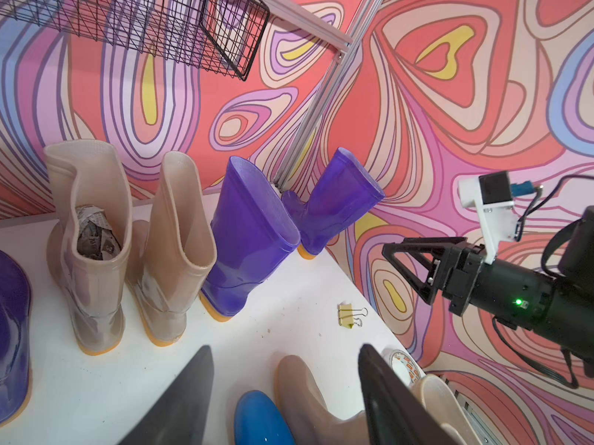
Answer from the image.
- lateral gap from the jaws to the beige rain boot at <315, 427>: Right: 5 cm.
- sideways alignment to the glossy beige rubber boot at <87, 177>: Left: 21 cm.
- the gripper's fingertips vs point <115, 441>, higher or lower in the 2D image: Higher.
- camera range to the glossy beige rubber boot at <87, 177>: 27 cm.
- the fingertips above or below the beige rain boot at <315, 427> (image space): Above.
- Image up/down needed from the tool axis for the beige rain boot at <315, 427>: Down.
